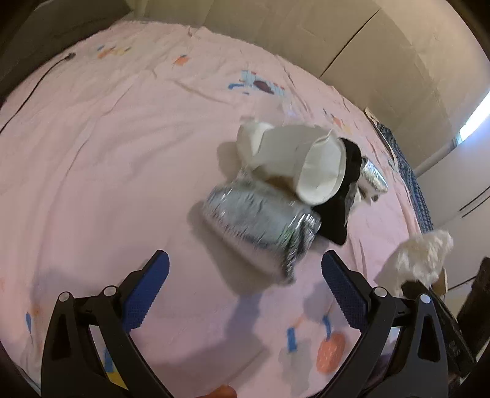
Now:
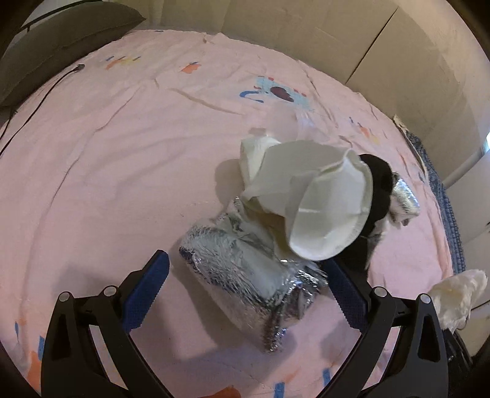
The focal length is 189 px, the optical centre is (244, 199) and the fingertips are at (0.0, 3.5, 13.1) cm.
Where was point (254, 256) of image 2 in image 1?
[268, 204]
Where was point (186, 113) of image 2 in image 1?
[185, 101]
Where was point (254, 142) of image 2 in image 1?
[254, 126]
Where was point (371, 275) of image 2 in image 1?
[349, 238]
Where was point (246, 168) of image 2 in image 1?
[248, 147]
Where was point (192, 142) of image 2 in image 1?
[195, 126]
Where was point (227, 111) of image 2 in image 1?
[220, 101]
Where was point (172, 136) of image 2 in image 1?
[176, 120]
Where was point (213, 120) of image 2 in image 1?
[209, 108]
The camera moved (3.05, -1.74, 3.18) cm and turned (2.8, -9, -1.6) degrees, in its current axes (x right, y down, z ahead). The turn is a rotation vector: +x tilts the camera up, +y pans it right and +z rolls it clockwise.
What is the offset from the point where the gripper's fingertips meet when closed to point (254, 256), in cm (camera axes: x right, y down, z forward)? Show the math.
Match in image 1: (268, 204)
Lens distortion: small
With the camera's turn undone = (268, 204) rotated by (-2.8, 9, 1.6) degrees = (299, 215)
Parallax in x = 299 - 254 = 45 px
Pixels from centre = 299 - 244 = 55 px
Depth = (focal length * move right - pixels from centre * move ahead) / parallax = (189 * 3.05 - 55 * 3.18) / 45 = (576.45 - 174.9) / 45 = 401.55 / 45 = 8.9 cm
Right of the camera = (x - centre x) * depth / focal length = (254 - 244) * 8.9 / 189 = 0.5 cm
Down from the camera = (y - centre y) * depth / focal length = (256 - 199) * 8.9 / 189 = 2.7 cm
Offset = (right, down, depth) - fingertips = (0.5, 2.7, 8.9) - (0.0, 3.5, 13.1) = (0.5, -0.8, -4.2) cm
Between the fingers? maybe
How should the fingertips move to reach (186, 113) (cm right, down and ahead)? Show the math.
Match in image 1: (185, 101)
Lens distortion: too large to triangulate
Estimated depth: about 20.2 cm
Right of the camera: about -6.9 cm
Down from the camera: about -10.3 cm
Offset = (right, down, depth) - fingertips = (-6.9, -10.3, 20.2) - (0.0, 3.5, 13.1) = (-6.9, -13.8, 7.1) cm
Between the fingers? no
